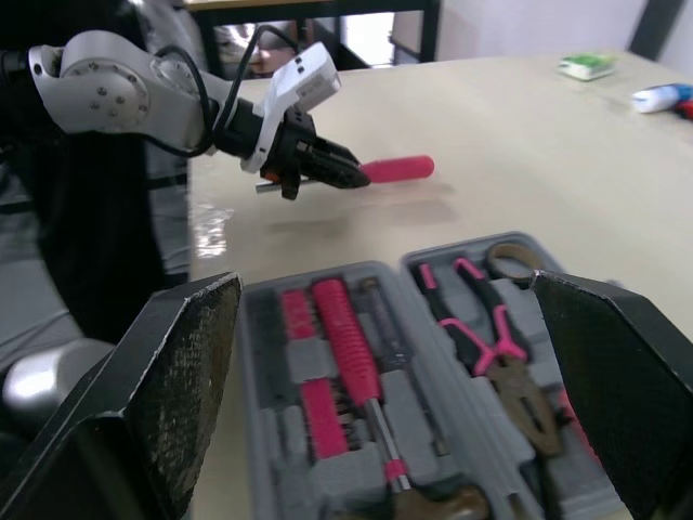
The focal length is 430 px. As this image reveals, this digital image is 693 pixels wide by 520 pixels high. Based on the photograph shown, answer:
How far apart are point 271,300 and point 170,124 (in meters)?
0.157

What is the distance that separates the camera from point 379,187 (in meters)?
0.437

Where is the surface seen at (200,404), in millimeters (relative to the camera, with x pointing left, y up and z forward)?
(26, -25, 74)

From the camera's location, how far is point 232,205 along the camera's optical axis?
428mm

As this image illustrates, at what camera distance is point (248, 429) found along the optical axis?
24.1 cm

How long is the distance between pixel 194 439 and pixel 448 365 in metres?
0.213

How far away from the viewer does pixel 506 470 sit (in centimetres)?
21.6

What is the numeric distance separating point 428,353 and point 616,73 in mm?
710

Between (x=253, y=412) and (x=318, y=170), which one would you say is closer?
(x=253, y=412)

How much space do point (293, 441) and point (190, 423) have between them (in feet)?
0.595

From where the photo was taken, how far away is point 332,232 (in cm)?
38.6

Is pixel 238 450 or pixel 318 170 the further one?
pixel 318 170

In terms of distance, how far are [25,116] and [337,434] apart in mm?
302

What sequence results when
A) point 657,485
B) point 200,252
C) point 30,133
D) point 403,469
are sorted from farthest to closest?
point 200,252, point 30,133, point 403,469, point 657,485

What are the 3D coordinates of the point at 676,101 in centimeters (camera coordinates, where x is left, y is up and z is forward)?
(-44.0, 21.5, 55.2)

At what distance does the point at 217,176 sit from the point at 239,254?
15.1 centimetres

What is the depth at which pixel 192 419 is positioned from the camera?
7.0cm

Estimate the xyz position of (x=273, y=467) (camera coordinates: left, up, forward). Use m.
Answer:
(0.039, -0.110, 0.225)

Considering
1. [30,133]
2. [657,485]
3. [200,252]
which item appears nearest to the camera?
[657,485]

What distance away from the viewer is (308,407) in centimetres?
24.6

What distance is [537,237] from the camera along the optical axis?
0.374 m

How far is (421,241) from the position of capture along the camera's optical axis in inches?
14.75

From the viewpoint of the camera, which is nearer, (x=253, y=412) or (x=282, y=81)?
(x=253, y=412)
